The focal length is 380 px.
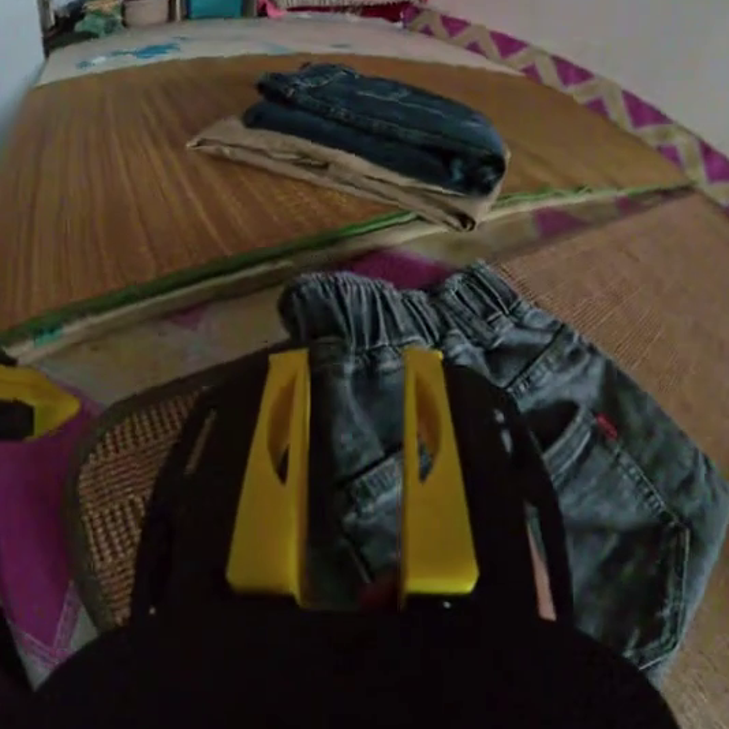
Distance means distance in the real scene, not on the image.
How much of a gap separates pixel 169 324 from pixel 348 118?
1.286 ft

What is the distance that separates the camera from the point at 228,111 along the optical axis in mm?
665

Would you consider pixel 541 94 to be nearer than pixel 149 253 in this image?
No

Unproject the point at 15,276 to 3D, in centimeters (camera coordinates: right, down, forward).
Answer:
(-42.5, -10.5, 35.0)

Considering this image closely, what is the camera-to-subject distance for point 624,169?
909mm

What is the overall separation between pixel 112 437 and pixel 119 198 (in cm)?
37.7

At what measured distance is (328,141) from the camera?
1.680ft

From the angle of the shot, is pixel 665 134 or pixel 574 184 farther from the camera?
pixel 665 134

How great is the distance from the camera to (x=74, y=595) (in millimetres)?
210

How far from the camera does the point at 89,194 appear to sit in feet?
1.492

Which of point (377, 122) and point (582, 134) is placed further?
point (582, 134)

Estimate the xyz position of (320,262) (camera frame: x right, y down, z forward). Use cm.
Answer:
(-5.2, -12.0, 44.6)

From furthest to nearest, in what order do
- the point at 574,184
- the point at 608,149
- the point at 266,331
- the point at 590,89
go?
the point at 590,89 → the point at 608,149 → the point at 574,184 → the point at 266,331

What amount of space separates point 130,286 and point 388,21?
2507 mm

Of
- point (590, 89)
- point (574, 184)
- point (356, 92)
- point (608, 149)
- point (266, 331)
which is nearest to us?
point (266, 331)

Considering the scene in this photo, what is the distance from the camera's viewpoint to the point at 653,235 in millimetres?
691

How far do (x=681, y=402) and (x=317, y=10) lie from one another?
248.5 centimetres

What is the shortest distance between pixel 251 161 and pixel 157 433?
42.6 centimetres

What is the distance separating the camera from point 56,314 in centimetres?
32.9

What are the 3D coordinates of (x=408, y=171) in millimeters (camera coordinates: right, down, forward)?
(62, -265, 493)

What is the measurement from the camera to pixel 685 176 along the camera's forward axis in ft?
3.745

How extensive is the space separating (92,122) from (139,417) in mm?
758

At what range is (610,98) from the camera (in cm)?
130.0
